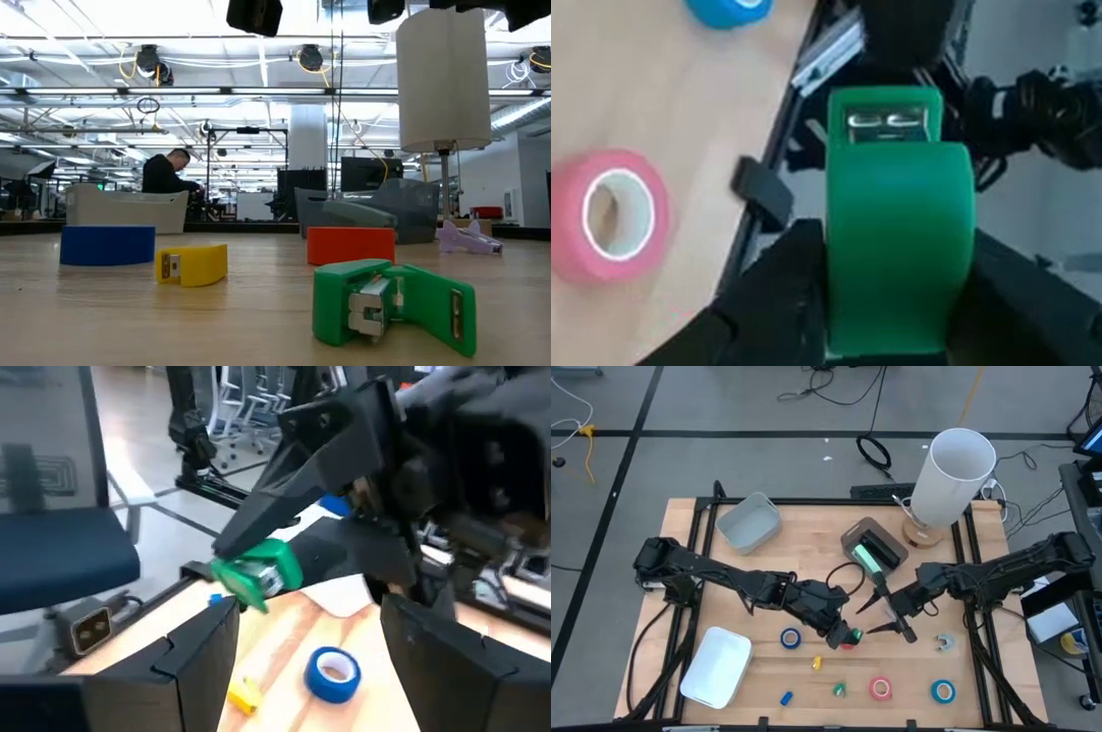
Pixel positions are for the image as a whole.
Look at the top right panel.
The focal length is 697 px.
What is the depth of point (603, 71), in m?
0.361
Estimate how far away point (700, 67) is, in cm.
42.3
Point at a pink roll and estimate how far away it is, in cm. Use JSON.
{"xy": [605, 212], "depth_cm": 34.1}
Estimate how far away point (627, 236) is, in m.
0.337
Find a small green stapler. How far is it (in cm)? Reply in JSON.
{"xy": [888, 193], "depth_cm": 8.6}
